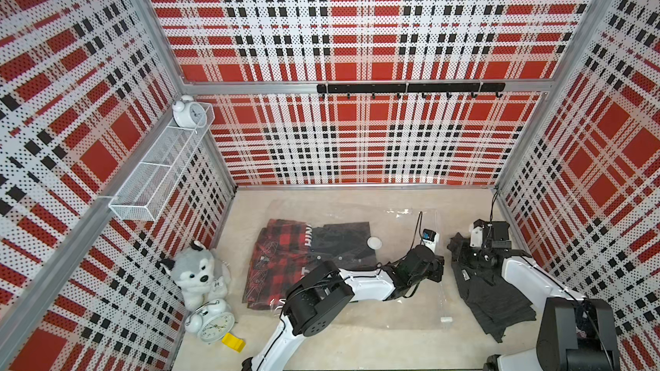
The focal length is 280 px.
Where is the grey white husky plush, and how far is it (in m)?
(201, 276), 0.784 m
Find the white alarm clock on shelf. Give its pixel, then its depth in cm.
(187, 112), 81.0 cm
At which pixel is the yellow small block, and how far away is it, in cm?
(238, 344), 80.8 cm
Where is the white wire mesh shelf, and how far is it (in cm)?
(142, 196), 69.3 cm
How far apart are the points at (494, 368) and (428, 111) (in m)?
0.816
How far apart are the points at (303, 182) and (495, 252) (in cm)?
86.8
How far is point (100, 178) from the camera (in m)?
0.638
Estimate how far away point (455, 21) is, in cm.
78.9
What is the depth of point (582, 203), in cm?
83.4
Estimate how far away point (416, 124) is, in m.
1.068
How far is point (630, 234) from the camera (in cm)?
69.0
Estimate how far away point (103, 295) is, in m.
0.641
